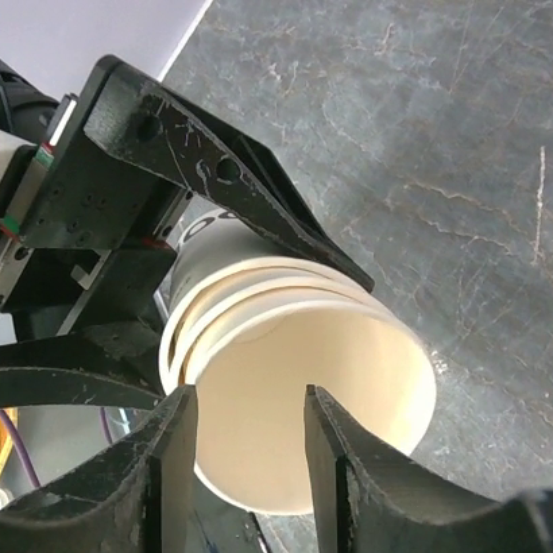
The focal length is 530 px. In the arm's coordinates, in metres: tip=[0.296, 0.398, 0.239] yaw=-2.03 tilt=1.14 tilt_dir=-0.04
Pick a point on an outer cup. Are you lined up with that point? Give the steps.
Outer cup: pixel (285, 340)
Spot straight below the gripper: (373, 394)
Offset right in the image ≈ -0.035 m
Offset up in the image ≈ 0.023 m
Image right, in the arm's axes = (cos(yaw), sin(yaw)) = (cos(-2.03), sin(-2.03)) = (-0.443, -0.896)
Image up, in the arm's axes = (-sin(yaw), cos(yaw)) = (0.896, -0.443)
Move = offset right × image right + offset up × image up = -0.035 × (-0.443, -0.896) + 0.023 × (0.896, -0.443) = (0.036, 0.021) m
Target = tip + move = (0.296, 0.398) + (0.036, 0.021) = (0.332, 0.419) m
Length of the move = √(0.036² + 0.021²) = 0.042 m
Lined up (within 0.02 m)? 0.042 ≥ 0.02, so no
